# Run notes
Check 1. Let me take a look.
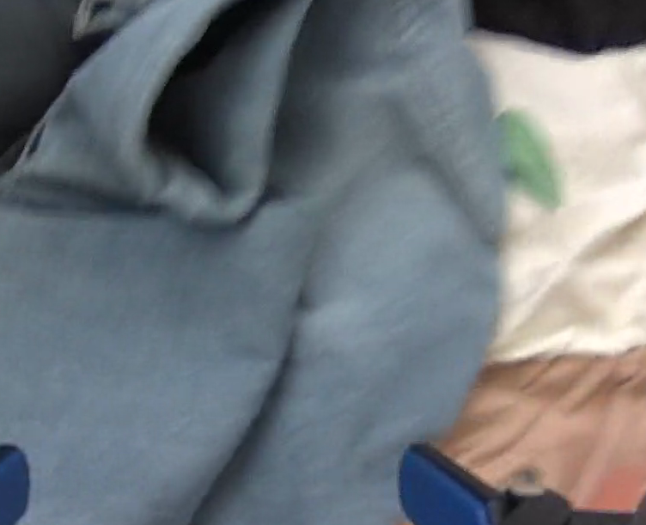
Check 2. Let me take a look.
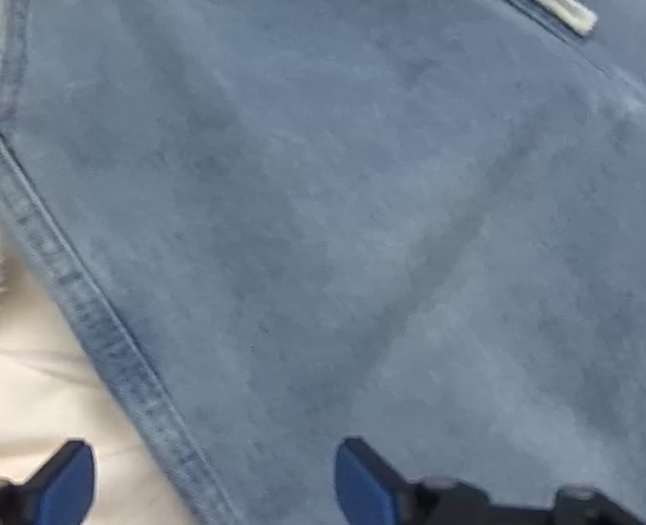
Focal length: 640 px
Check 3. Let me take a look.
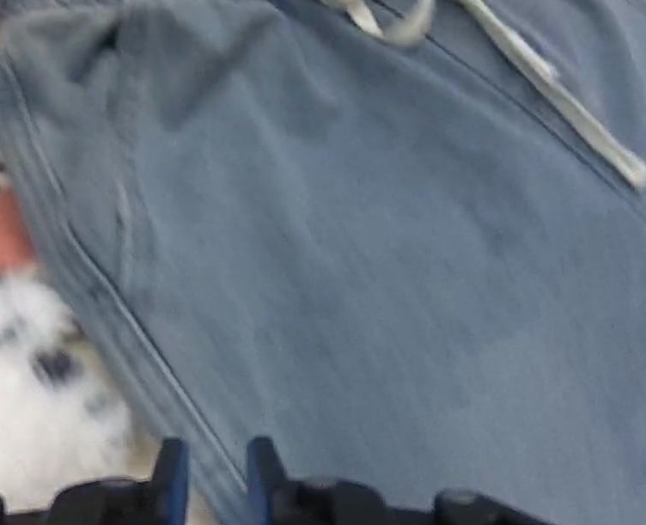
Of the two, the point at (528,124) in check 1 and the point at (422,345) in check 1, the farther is the point at (528,124) in check 1.
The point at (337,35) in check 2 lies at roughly 27.0 cm from the camera.
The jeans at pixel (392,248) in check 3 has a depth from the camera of 27.3 cm.
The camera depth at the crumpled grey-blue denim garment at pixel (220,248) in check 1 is 27.8 cm.
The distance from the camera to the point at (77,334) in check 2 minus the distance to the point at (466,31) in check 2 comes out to -7.4 cm.
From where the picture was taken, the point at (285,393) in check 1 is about 28.2 cm away.
